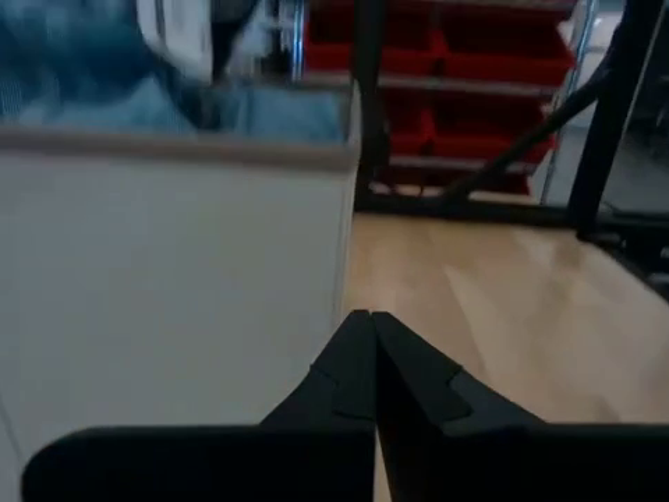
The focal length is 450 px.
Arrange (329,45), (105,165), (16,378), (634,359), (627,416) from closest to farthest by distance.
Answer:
1. (105,165)
2. (16,378)
3. (627,416)
4. (634,359)
5. (329,45)

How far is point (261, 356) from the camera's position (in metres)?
0.206

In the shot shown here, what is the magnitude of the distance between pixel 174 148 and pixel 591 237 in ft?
2.263

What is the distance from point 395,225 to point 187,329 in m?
0.515

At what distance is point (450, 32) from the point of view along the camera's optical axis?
1.952 meters

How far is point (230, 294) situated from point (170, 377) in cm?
5.4

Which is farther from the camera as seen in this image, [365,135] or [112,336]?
[365,135]

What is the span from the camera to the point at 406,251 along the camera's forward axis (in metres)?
0.593

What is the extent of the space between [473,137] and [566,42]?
552 mm

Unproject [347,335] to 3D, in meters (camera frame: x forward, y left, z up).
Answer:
(0.090, -0.003, -0.017)

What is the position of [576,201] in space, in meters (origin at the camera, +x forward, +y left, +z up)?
(0.714, -0.384, 0.079)

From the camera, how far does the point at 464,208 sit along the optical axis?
72.4 centimetres

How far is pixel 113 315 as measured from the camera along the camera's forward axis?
197mm

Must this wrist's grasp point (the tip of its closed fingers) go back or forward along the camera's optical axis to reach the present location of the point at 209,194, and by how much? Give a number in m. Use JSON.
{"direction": "forward", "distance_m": 0.066}

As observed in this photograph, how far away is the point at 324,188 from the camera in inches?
6.93

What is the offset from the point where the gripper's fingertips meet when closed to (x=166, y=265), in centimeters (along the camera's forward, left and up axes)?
(7.8, 8.0, 1.4)

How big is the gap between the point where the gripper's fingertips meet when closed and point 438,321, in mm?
344

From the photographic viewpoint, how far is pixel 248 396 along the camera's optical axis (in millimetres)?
214

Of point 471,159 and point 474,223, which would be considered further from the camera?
point 471,159

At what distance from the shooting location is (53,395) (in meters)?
0.214

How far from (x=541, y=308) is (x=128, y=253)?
0.423 meters

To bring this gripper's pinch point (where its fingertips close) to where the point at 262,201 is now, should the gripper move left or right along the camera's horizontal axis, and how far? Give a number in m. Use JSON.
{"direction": "left", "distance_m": 0.038}

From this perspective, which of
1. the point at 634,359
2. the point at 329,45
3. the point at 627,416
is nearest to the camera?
the point at 627,416

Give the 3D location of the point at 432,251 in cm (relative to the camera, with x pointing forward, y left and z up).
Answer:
(60.0, -13.0, -0.1)

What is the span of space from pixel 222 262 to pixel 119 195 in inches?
1.86

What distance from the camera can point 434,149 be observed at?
6.490ft
